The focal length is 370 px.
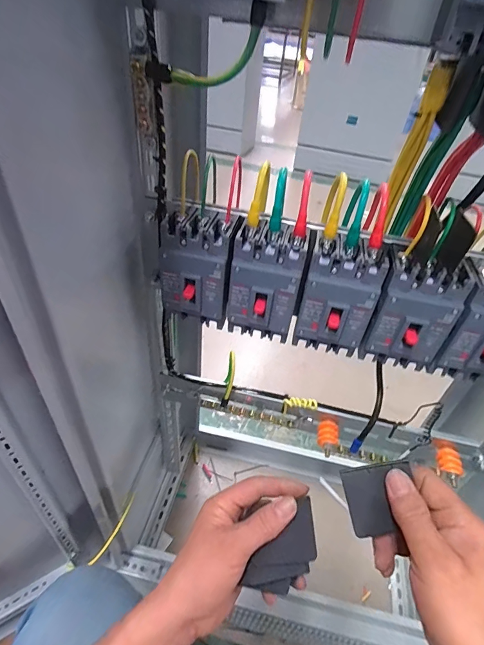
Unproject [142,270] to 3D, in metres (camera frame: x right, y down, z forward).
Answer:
(-0.138, -0.073, 0.513)

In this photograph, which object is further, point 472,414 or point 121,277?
point 472,414

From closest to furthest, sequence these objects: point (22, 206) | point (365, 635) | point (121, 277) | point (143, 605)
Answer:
point (22, 206) → point (143, 605) → point (121, 277) → point (365, 635)

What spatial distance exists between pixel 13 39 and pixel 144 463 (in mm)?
669

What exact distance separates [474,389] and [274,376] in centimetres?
64.3

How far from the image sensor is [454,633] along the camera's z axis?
0.242 meters

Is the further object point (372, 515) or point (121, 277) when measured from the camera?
point (121, 277)

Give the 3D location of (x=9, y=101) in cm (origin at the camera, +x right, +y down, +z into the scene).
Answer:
(-14.6, -13.9, 23.2)

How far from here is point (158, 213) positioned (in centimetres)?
43.7

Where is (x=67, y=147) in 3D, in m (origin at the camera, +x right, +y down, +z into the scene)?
(-0.151, -0.151, 0.319)

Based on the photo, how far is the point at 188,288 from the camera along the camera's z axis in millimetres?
415

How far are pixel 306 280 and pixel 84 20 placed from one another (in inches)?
11.75

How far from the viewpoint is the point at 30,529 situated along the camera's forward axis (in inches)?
19.37

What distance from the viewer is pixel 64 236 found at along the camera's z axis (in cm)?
34.7

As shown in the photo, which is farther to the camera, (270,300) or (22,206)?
(270,300)

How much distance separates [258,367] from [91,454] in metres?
0.848

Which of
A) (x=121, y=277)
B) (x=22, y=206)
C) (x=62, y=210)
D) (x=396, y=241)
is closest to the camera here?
(x=22, y=206)

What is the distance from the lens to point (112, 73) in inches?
14.22

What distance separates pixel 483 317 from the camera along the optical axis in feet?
1.203

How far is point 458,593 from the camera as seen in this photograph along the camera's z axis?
0.248 metres

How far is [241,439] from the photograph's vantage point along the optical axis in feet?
3.342

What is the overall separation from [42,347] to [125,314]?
212 millimetres

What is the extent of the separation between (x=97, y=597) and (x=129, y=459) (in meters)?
0.271
